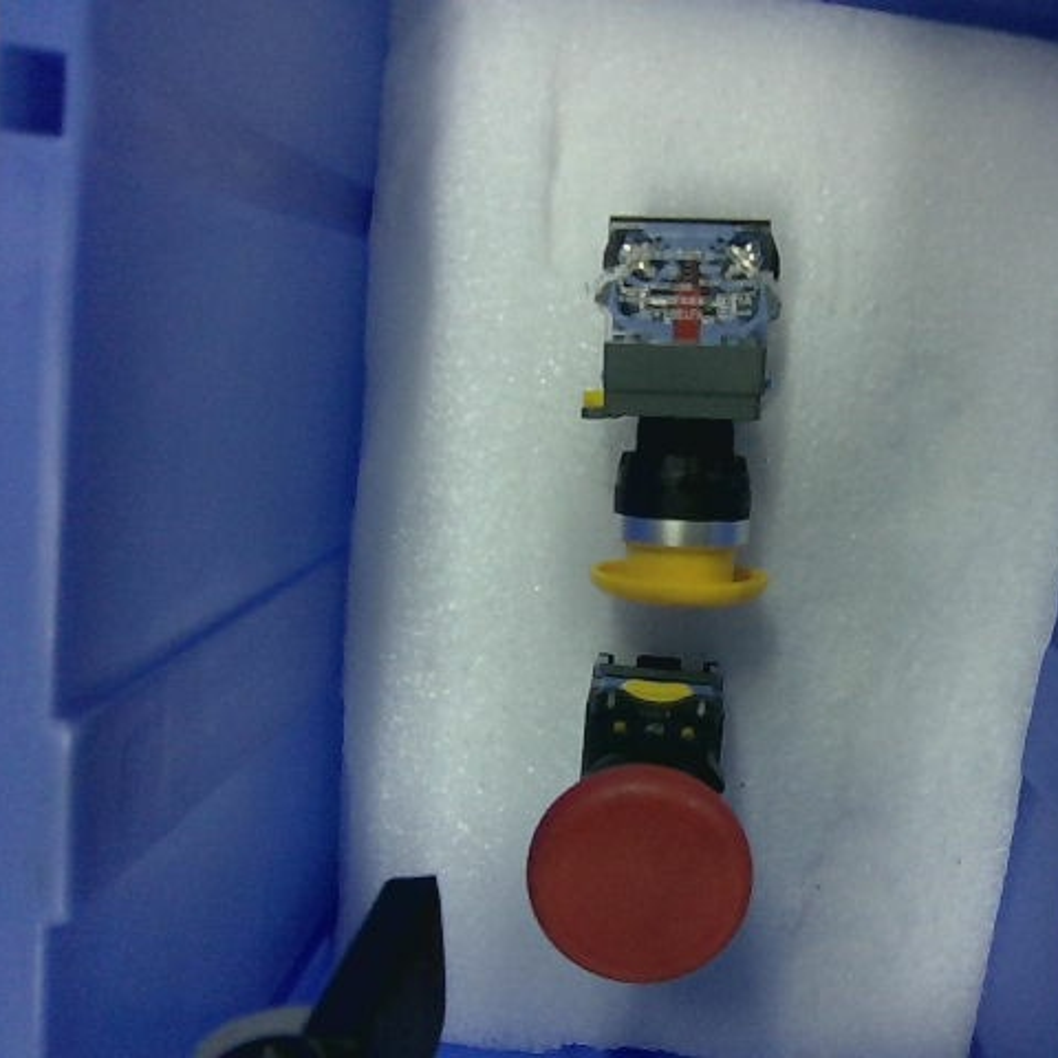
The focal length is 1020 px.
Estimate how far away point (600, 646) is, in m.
0.243
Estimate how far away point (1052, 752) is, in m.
0.234
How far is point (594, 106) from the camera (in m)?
0.225
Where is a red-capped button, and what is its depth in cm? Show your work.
Position in the image: (640, 858)
Opposite edges: (527, 873), (750, 873)
Size in pixels = 750 − 527 = 223 px
Physical size ≈ 3.7 cm
Distance = focal length × physical size / size in pixels = 1020 × 3.7 / 223 = 16.9 cm
